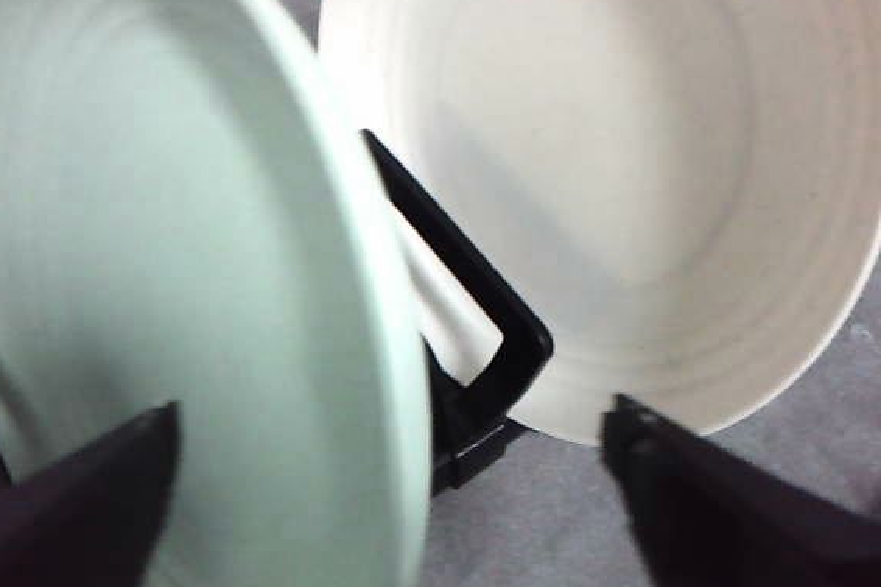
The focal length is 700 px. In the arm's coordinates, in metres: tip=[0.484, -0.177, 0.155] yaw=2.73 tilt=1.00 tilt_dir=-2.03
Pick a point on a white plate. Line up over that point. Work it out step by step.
White plate: at (615, 168)
Going straight down, the gripper lands at: (393, 421)
Gap right in the picture ≈ 0.071 m
Gap up in the picture ≈ 0.100 m
Picture right, in the arm's axes = (cos(yaw), sin(yaw)) = (cos(2.73), sin(2.73)) = (-0.916, 0.400)
Picture up, in the arm's axes = (-sin(yaw), cos(yaw)) = (-0.400, -0.916)
Move = gap right × picture right + gap up × picture up = 0.071 × (-0.916, 0.400) + 0.100 × (-0.400, -0.916) = (-0.105, -0.063) m
Target = tip + move = (0.484, -0.177) + (-0.105, -0.063) = (0.379, -0.240) m
Length of the move = √((-0.105)² + (-0.063)²) = 0.122 m
Lined up before the move (within 0.02 m)? 0.122 ≥ 0.02, so no
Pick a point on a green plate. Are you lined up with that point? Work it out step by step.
Green plate: at (165, 277)
Going straight down, the gripper lands at: (393, 421)
Gap right in the picture ≈ -0.055 m
Gap up in the picture ≈ 0.049 m
Picture right, in the arm's axes = (cos(yaw), sin(yaw)) = (cos(2.73), sin(2.73)) = (-0.916, 0.400)
Picture up, in the arm's axes = (-sin(yaw), cos(yaw)) = (-0.400, -0.916)
Move = gap right × picture right + gap up × picture up = -0.055 × (-0.916, 0.400) + 0.049 × (-0.400, -0.916) = (0.031, -0.067) m
Target = tip + move = (0.484, -0.177) + (0.031, -0.067) = (0.515, -0.244) m
Length of the move = √(0.031² + (-0.067)²) = 0.074 m
Lined up (within 0.02 m)? 0.074 ≥ 0.02, so no
